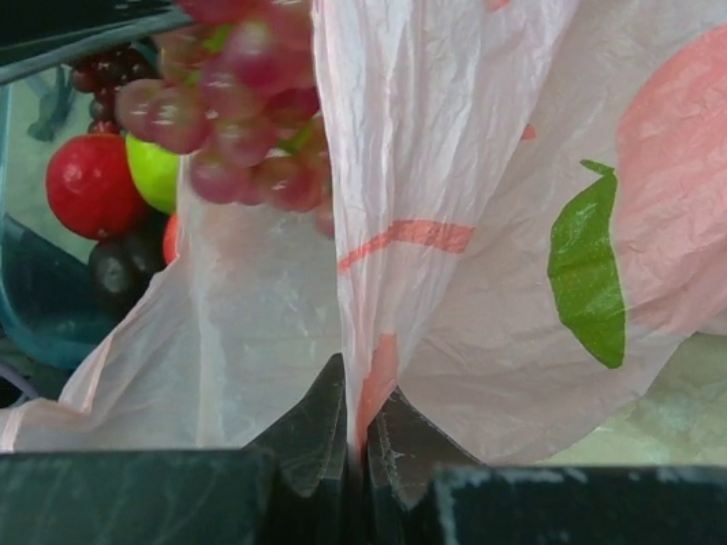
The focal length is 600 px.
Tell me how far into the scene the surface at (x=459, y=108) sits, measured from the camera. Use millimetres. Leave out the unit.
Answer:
114
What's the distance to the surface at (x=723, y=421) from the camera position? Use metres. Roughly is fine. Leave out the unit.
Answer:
0.26
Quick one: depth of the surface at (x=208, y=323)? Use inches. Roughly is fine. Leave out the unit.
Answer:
9
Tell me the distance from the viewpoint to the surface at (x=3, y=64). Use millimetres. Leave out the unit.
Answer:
135
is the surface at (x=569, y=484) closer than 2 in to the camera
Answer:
Yes.
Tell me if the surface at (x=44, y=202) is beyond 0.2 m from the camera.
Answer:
Yes.
